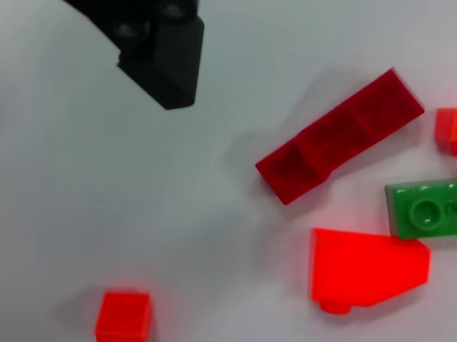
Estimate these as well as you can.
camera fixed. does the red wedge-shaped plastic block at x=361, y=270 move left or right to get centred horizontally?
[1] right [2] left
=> 2
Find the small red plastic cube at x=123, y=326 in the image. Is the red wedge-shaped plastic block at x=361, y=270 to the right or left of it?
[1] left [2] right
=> 2
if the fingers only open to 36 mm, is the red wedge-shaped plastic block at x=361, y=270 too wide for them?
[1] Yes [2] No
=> 2
